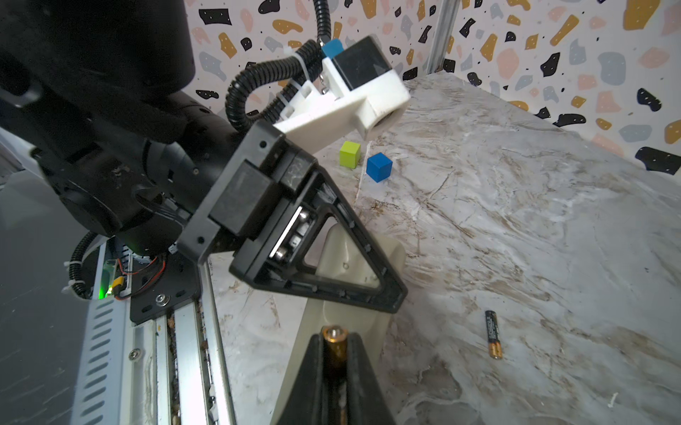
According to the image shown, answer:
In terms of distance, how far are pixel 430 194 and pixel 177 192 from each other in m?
0.350

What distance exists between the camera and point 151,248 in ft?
0.957

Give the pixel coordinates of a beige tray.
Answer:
(301, 353)

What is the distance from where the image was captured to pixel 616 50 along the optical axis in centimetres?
43.0

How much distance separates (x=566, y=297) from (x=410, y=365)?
20.3 centimetres

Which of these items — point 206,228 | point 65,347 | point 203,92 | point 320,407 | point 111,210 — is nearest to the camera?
point 320,407

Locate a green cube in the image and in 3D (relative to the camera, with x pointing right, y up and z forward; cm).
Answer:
(350,155), at (2.6, 8.8, 41.4)

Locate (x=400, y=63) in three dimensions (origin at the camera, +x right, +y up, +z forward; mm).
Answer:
(193, 403, 703)

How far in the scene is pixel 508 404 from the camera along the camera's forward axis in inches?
8.47

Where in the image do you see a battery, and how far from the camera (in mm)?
(334,333), 90 mm

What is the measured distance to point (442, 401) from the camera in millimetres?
217

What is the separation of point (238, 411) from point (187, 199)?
19.6 cm

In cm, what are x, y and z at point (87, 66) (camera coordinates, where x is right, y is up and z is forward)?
(-9.6, 5.2, 9.3)

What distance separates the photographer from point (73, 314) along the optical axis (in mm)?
271

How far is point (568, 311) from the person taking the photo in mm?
266

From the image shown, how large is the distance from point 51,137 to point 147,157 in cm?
6.9

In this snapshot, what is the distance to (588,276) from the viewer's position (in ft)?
0.958

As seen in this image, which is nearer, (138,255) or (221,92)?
(138,255)

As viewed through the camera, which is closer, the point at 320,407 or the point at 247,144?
the point at 320,407

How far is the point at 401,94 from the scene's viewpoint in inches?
5.52

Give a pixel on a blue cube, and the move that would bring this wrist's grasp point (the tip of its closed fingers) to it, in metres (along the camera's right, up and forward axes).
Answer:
[379, 167], offset (0.072, 0.114, 0.290)
